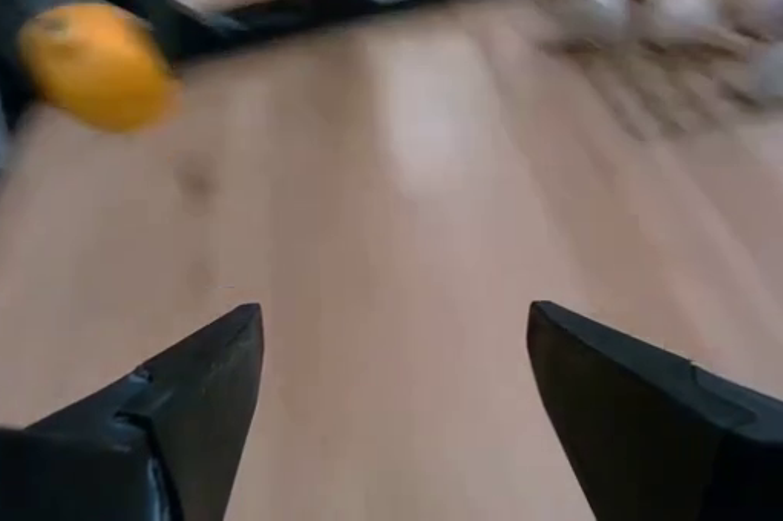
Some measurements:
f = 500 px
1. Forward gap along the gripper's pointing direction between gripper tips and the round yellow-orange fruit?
11.6 cm
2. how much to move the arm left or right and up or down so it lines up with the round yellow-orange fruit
left by 11.2 cm, then up by 5.7 cm
